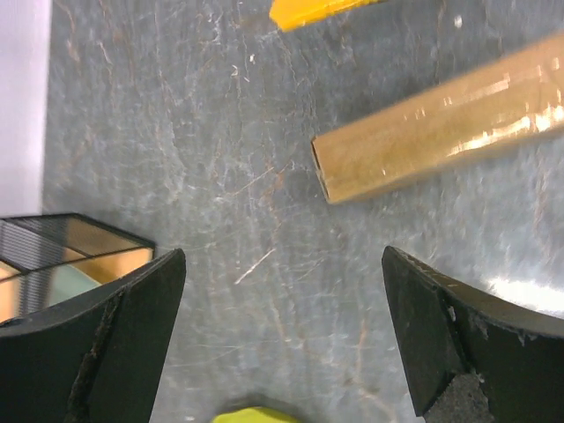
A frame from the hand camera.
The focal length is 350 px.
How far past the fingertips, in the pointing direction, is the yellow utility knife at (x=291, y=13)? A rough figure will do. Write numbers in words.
Four inches.
